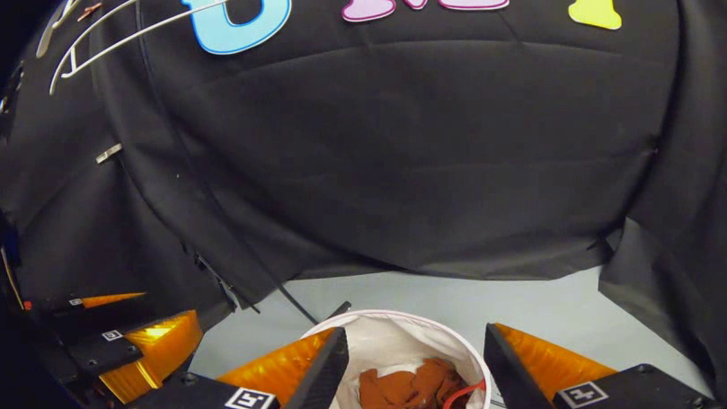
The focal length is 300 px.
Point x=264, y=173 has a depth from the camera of 73.0 cm.
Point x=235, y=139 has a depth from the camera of 67.7 cm.
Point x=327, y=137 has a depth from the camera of 62.7 cm.
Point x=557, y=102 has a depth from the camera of 46.8 cm.
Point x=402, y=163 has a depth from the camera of 64.0 cm.
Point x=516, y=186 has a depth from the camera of 63.0 cm.
